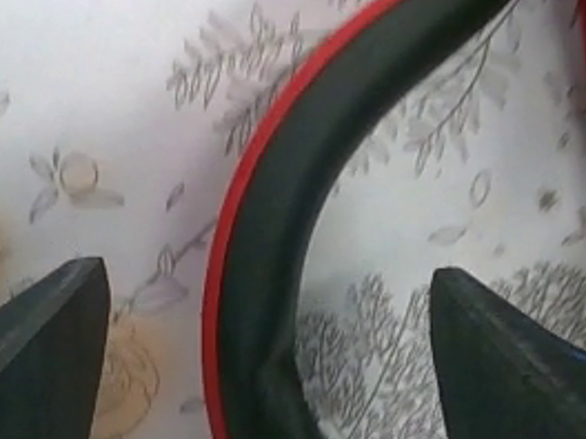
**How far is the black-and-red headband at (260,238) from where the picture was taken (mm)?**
153 millimetres.

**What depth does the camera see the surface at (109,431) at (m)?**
0.188 metres.

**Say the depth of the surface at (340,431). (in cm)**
19.4 centimetres.

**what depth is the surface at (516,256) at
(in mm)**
196 millimetres.

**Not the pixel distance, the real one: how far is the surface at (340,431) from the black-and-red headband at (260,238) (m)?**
0.062 metres.

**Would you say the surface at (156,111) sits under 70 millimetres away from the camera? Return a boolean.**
False

